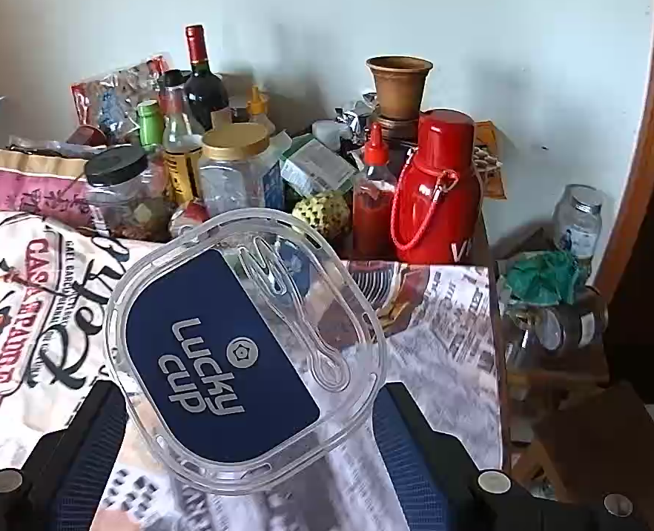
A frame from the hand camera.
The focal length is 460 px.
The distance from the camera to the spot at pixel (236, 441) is eleven centimetres.
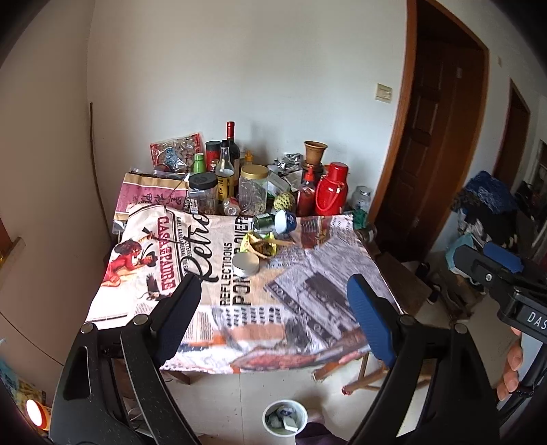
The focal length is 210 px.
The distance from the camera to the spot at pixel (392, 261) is ninety-five centimetres.
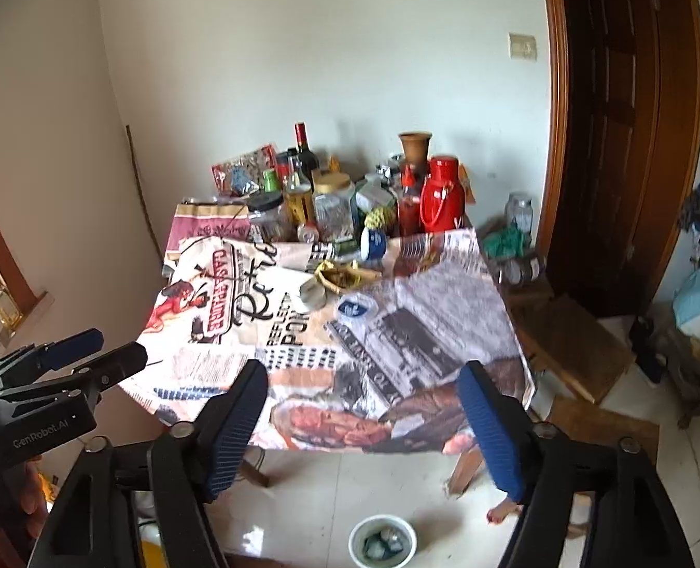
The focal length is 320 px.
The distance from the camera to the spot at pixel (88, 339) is eighteen centimetres.
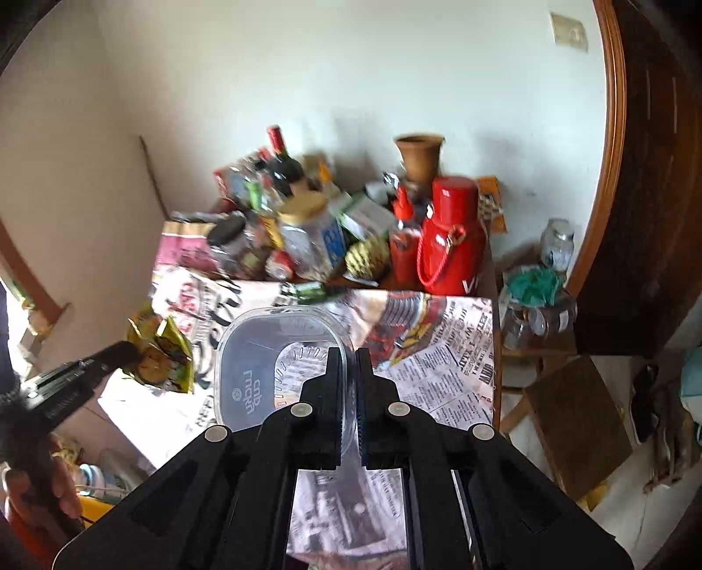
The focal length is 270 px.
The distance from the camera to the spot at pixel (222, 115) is sixty-three centimetres.
